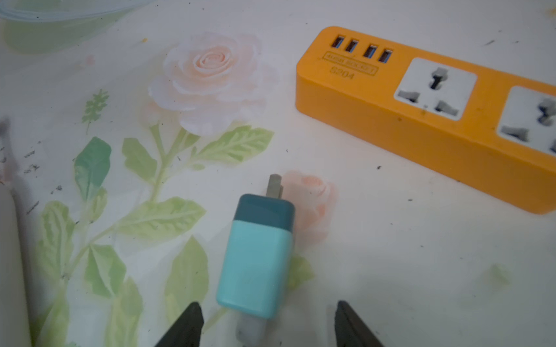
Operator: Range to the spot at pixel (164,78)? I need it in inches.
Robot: 7.8
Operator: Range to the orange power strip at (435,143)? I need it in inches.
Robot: 4.9
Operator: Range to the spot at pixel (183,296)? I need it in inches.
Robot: 4.7
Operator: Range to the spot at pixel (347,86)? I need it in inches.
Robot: 5.3
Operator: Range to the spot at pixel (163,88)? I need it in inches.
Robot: 7.6
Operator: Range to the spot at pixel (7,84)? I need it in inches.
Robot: 8.6
